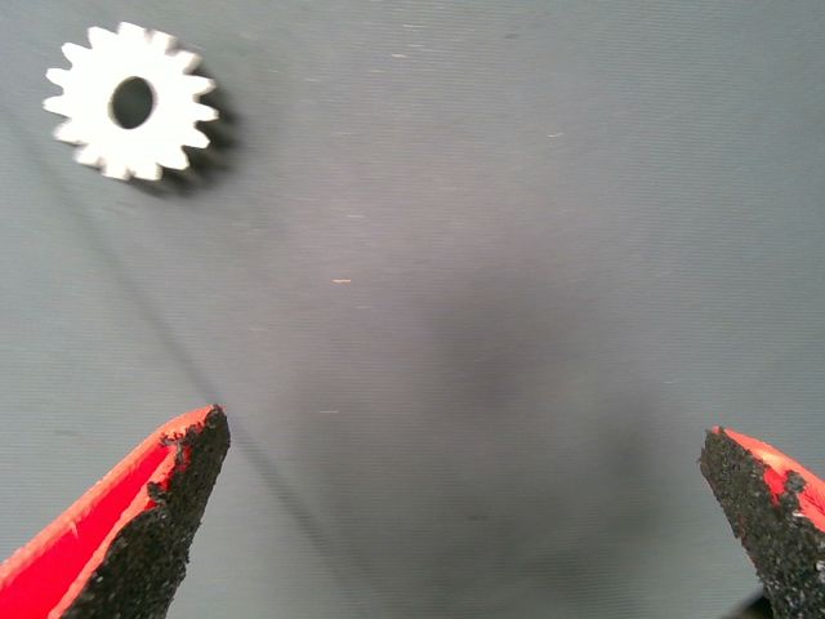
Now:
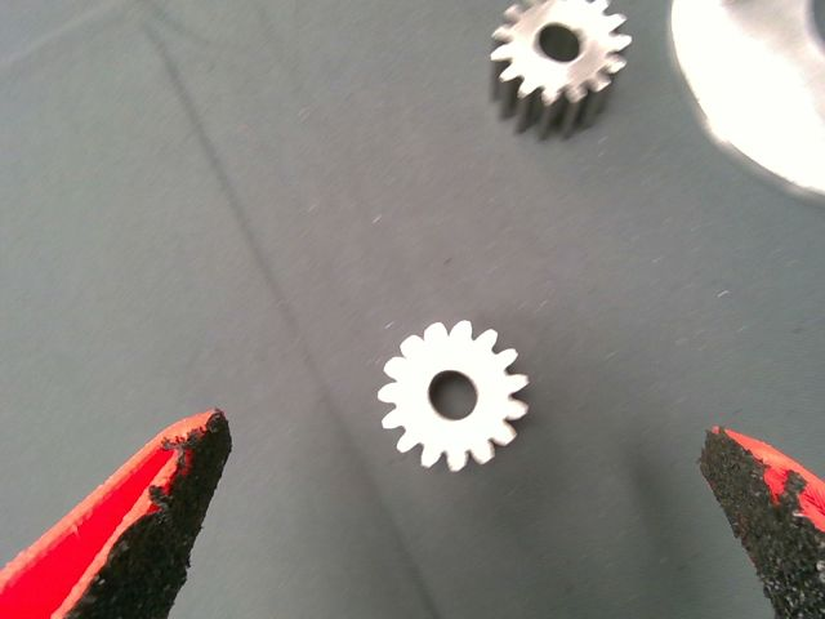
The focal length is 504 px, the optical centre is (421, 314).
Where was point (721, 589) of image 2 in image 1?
[461, 277]
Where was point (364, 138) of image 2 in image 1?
out of view
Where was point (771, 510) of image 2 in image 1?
on the gripper
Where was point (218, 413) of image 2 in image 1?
on the gripper
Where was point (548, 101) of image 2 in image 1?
out of view
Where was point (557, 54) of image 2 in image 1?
out of view
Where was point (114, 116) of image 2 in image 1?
out of view
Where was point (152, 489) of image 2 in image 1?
on the gripper
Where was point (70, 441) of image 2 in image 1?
out of view
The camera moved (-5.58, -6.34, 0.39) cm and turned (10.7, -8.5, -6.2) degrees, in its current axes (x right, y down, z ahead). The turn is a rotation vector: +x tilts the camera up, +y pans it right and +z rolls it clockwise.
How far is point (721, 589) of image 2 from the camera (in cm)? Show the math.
In image 1: (461, 277)
Lens distortion: small
Corrected for the turn = (461, 277) rotated by (-10.7, 8.5, 6.2) degrees = (537, 381)
Shift in y = 381 - 589 = -208 px
Pixels from centre = 381 - 314 = 67 px
Depth = (focal length * move down - pixels from centre * move ahead) / shift = (504 * (-6.34) - 67 * 0.39) / (-208) = (-3195.36 - 26.13) / (-208) = -3221.49 / (-208) = 15.5 cm
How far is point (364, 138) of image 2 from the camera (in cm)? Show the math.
In image 1: out of view, so can't triangulate
Estimated depth ≈ 18.4 cm
